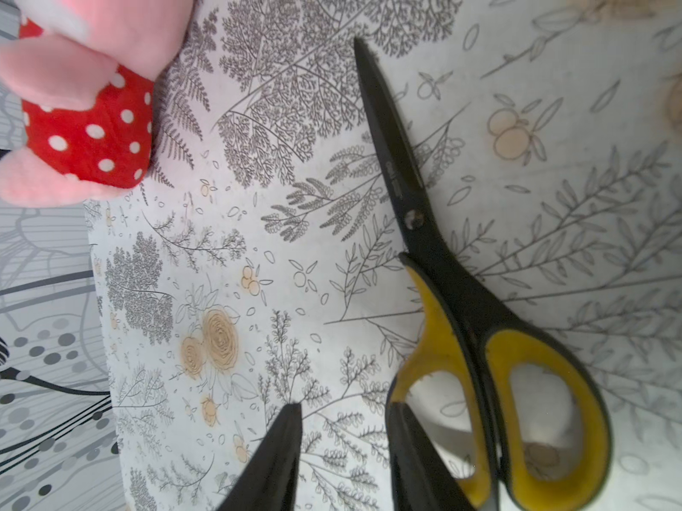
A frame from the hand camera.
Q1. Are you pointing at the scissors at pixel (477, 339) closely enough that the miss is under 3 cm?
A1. no

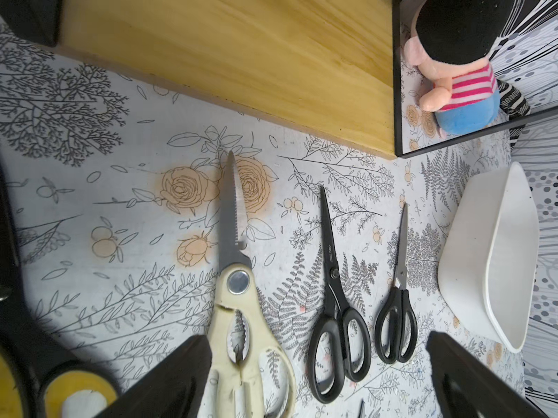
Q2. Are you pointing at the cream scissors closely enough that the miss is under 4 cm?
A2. no

